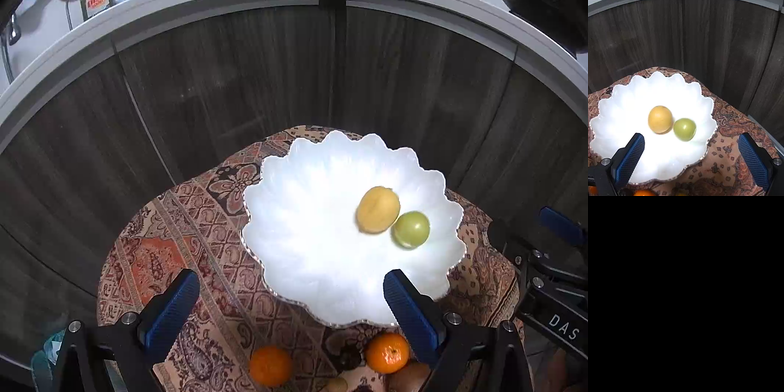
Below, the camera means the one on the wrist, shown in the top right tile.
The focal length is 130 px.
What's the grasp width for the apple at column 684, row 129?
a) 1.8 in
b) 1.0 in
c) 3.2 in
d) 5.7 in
a)
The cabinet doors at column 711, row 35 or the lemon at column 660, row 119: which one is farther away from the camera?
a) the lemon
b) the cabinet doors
b)
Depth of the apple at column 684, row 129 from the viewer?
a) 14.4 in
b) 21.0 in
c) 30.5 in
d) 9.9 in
d)
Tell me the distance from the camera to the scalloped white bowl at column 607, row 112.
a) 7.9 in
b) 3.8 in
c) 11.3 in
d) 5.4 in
c)
